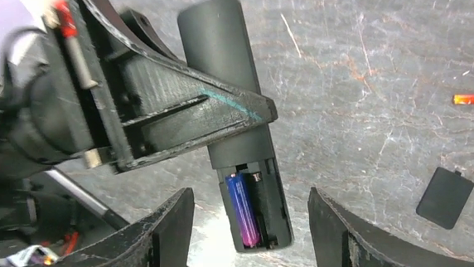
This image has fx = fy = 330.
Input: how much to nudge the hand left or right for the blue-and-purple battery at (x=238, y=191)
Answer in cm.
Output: Left 0.7 cm
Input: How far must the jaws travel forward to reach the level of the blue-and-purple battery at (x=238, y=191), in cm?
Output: 2.4 cm
